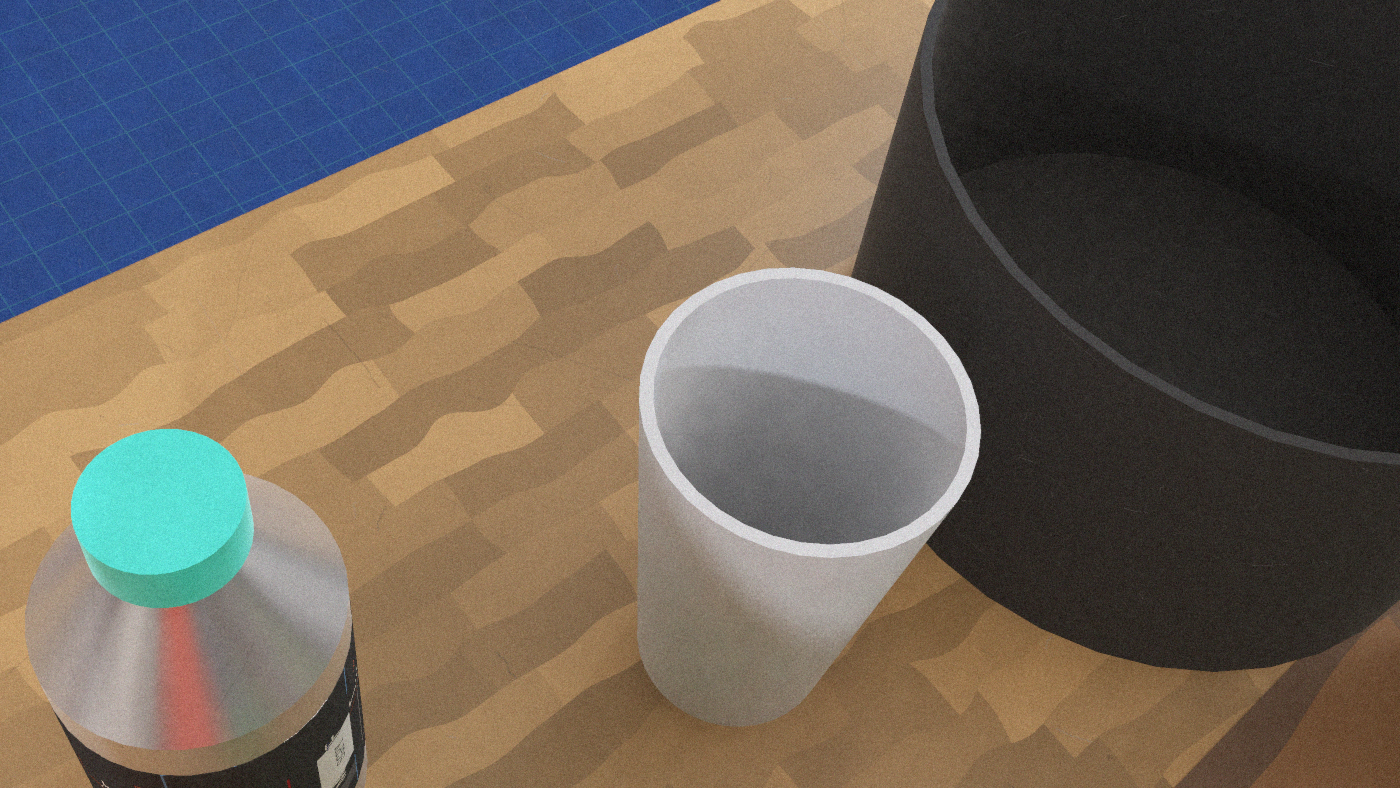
camera range to the cup near (791,457) ... 40 centimeters
the cup near (791,457) width ... 7 centimeters
